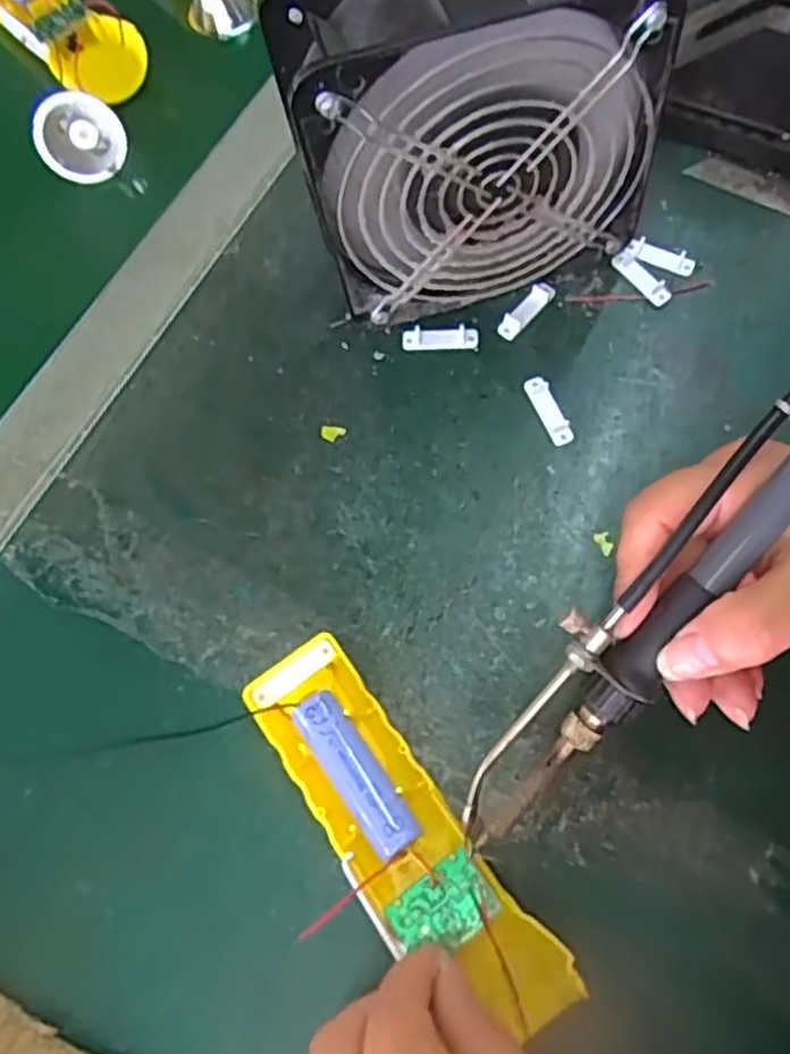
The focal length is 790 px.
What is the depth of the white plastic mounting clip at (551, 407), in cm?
37.8
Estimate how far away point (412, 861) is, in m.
0.28
